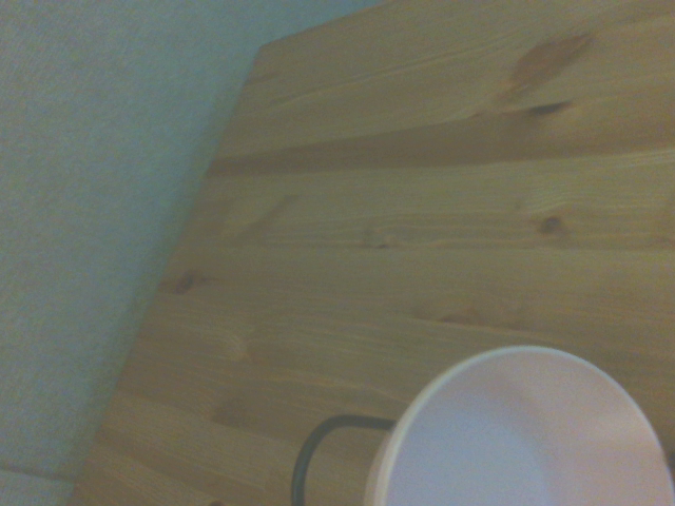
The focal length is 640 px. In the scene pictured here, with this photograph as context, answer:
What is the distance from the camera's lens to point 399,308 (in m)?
0.39

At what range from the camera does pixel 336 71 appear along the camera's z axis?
0.55 m

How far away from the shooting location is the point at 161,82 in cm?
70.2

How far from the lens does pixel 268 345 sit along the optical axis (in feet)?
1.52

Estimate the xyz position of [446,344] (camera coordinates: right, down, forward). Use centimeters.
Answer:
(6.3, 4.7, 36.0)

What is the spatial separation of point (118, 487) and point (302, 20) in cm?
58.7

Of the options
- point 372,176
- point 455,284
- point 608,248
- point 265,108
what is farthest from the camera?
point 265,108

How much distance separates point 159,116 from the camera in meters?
0.70

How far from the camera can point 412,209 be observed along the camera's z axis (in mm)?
420

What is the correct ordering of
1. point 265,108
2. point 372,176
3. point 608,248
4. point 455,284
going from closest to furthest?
point 608,248 < point 455,284 < point 372,176 < point 265,108

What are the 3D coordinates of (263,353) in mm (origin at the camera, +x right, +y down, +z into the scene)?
(-52, 68, 462)

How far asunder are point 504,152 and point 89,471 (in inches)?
16.76

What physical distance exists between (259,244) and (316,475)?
20.5 centimetres

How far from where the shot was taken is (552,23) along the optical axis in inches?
15.97

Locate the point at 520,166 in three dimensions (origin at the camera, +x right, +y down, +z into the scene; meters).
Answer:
(0.109, -0.056, 0.377)

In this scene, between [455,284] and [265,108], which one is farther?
[265,108]

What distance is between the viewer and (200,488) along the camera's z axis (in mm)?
445

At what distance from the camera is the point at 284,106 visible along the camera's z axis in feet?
1.92

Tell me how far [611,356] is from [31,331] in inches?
20.19

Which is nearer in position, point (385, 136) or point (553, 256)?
point (553, 256)

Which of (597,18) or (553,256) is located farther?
(597,18)

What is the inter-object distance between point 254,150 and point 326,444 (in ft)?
0.99

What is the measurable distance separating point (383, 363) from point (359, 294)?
2.19 inches
